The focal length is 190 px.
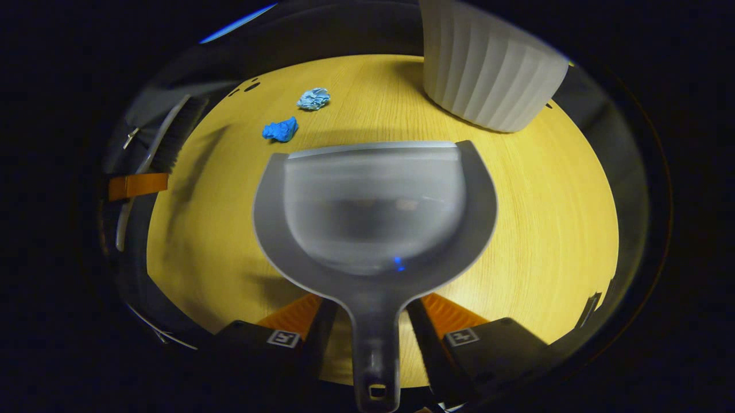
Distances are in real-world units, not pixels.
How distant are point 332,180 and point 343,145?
0.042 m

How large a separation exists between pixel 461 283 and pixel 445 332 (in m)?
0.070

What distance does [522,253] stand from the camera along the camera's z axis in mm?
125

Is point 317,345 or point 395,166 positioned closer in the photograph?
point 317,345

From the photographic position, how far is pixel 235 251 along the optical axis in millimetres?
165

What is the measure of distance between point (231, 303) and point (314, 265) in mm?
141

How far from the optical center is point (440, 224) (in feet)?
0.478

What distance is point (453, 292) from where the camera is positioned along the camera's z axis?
4.96 inches

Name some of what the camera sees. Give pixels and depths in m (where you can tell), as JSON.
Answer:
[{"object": "tabletop", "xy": [540, 189]}, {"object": "garbage bin", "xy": [488, 80]}, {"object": "dustpan", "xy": [373, 212], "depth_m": 0.156}]

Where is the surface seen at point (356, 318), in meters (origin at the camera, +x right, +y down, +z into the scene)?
(-0.007, 0.073, 0.092)

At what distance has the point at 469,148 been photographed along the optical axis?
144mm

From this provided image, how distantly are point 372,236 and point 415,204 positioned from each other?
0.047m

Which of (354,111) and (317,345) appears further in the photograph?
(354,111)

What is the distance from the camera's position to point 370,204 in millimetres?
158

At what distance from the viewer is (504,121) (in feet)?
0.485

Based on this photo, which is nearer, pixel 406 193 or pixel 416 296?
pixel 416 296

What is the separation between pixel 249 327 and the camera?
0.061m

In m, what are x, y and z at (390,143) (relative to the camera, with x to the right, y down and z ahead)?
(0.021, -0.074, 0.166)
